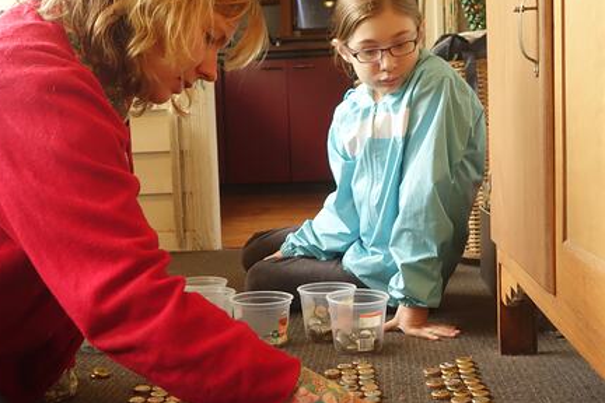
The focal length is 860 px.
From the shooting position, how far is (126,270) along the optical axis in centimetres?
82

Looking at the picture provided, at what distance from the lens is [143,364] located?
829mm

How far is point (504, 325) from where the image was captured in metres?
1.67

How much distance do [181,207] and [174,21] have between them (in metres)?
2.34

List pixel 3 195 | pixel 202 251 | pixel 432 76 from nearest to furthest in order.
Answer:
pixel 3 195, pixel 432 76, pixel 202 251

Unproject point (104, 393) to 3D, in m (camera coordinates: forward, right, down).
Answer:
(1.51, -0.35, 0.34)

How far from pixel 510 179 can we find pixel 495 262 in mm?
680

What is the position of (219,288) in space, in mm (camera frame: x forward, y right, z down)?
(1850, -180, 189)

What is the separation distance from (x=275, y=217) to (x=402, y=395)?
2.93 m

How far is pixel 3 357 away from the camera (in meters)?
1.23

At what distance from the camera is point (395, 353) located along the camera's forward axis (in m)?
1.72

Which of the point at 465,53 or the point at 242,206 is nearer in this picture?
the point at 465,53

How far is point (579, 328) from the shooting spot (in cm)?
107

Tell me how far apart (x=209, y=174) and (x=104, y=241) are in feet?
8.09

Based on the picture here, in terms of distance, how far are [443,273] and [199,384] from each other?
50.1 inches

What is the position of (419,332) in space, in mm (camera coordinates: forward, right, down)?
(1847, 250, 281)

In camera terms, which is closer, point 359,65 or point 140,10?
point 140,10

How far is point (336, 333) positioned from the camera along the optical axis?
176 cm

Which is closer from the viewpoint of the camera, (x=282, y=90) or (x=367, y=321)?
(x=367, y=321)

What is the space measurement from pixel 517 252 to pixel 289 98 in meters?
4.39

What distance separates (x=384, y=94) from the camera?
2137 mm

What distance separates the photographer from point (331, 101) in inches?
224

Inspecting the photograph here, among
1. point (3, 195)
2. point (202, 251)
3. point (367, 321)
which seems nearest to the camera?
point (3, 195)
